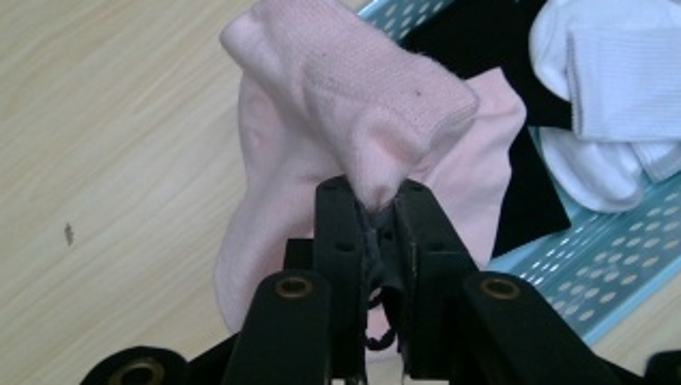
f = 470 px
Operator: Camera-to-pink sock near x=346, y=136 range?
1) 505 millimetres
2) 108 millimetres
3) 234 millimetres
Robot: 2
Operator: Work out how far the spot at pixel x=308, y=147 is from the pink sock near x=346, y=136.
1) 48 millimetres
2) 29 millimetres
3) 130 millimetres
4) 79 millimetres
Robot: 2
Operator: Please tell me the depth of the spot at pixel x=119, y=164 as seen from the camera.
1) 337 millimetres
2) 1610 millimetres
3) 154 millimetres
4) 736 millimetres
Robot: 1
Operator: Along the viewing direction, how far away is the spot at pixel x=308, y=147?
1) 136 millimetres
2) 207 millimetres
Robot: 1
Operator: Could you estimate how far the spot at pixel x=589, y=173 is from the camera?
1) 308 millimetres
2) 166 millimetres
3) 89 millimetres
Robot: 1
